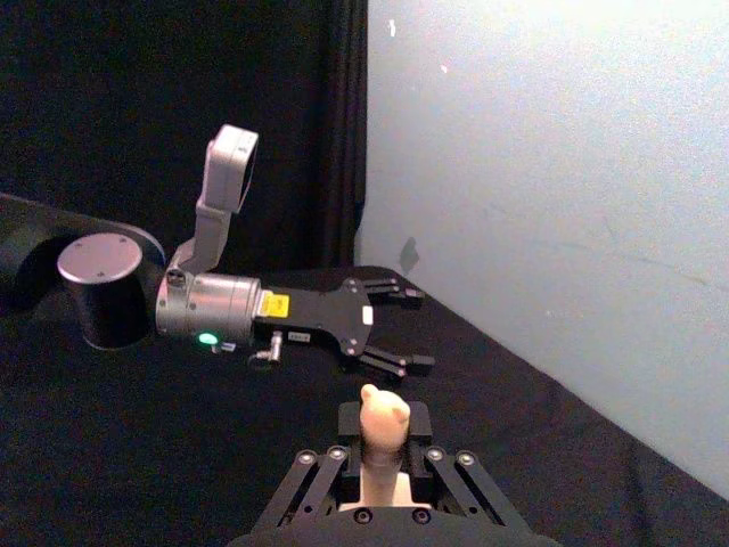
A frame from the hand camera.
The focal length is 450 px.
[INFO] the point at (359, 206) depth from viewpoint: 1011 mm
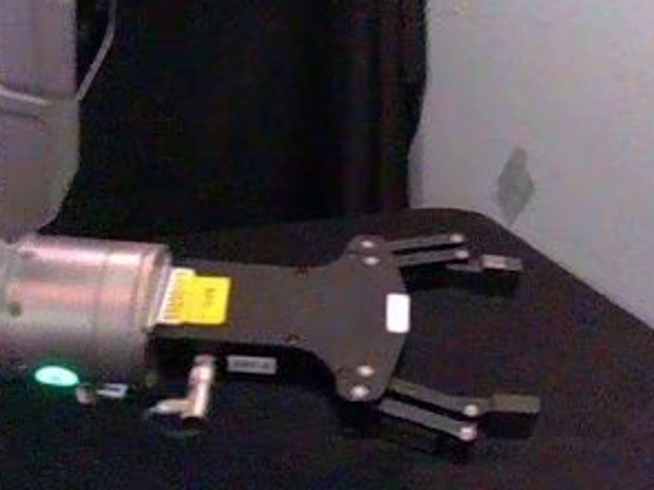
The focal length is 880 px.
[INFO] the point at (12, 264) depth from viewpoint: 336 mm
